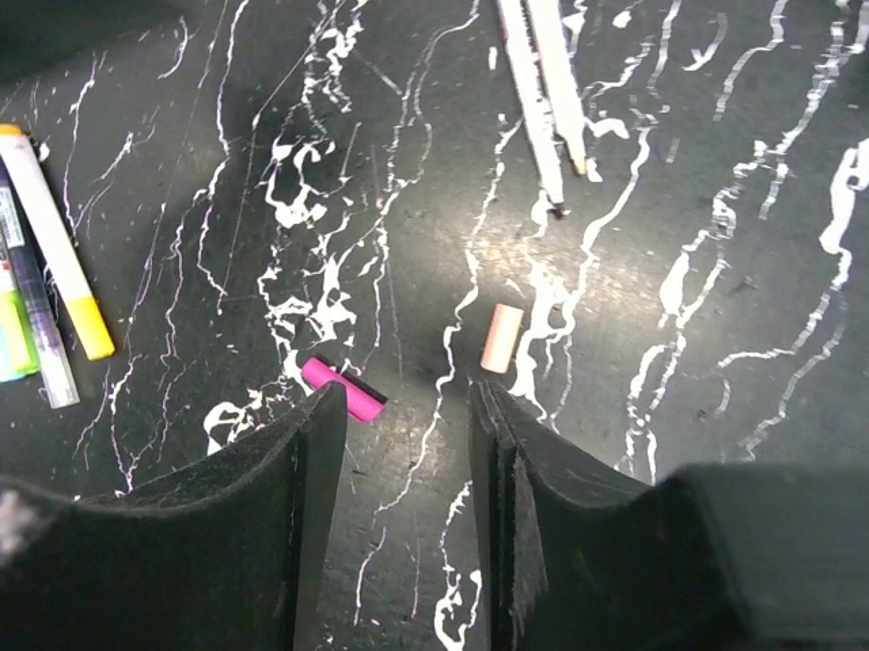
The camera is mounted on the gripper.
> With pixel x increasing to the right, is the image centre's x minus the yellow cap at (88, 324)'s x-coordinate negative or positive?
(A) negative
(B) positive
(B) positive
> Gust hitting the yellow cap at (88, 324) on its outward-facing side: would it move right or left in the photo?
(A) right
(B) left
(A) right
